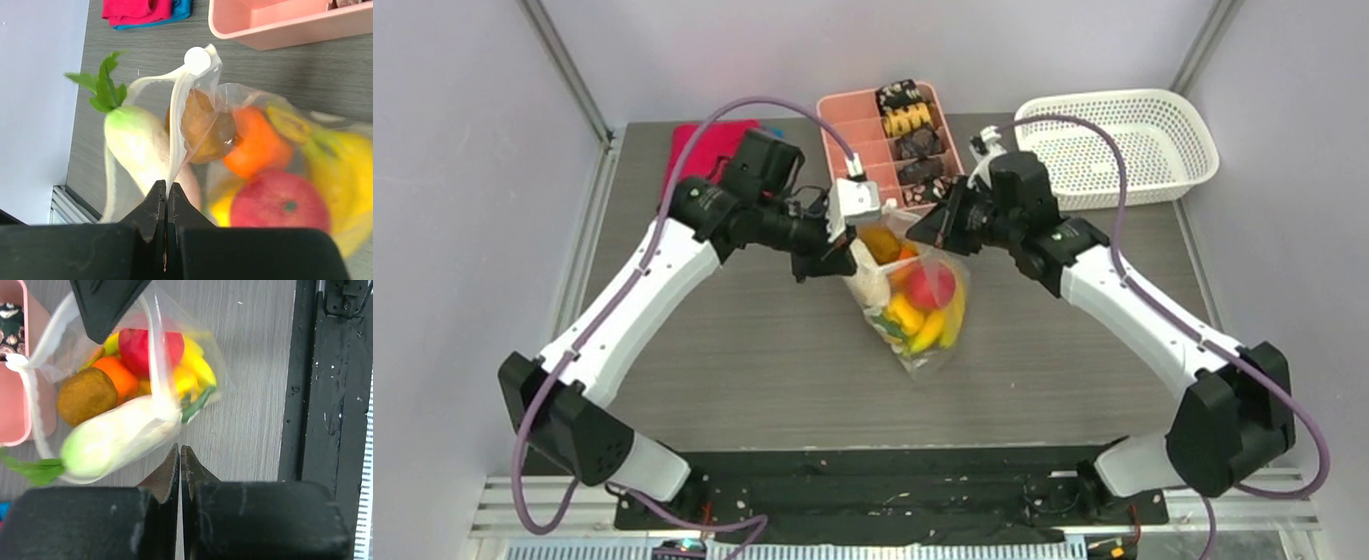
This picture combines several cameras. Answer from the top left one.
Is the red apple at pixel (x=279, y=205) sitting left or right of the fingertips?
right
